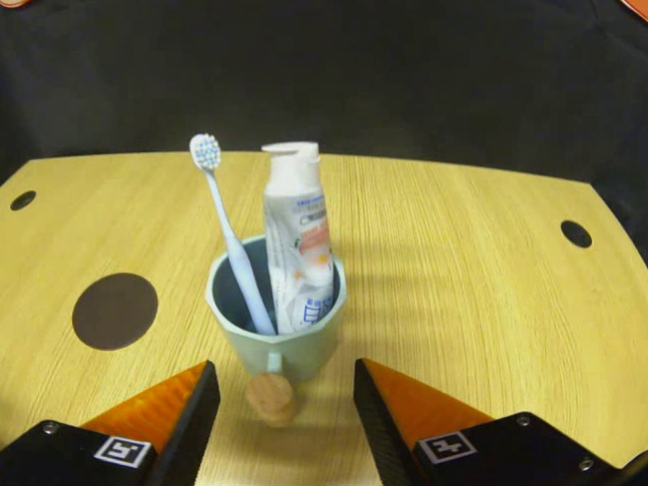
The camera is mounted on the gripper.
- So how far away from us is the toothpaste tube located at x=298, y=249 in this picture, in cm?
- 16.3 centimeters
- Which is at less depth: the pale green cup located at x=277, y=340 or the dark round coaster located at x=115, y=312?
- the pale green cup
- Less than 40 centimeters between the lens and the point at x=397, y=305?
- yes
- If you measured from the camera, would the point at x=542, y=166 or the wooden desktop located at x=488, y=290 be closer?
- the wooden desktop located at x=488, y=290
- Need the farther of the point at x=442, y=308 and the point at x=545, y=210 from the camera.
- the point at x=545, y=210
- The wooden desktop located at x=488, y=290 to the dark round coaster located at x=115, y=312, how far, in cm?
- 37.1 centimeters
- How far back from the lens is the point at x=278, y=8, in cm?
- 24.8 centimeters
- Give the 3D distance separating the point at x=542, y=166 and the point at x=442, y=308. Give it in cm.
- 31.2 centimeters
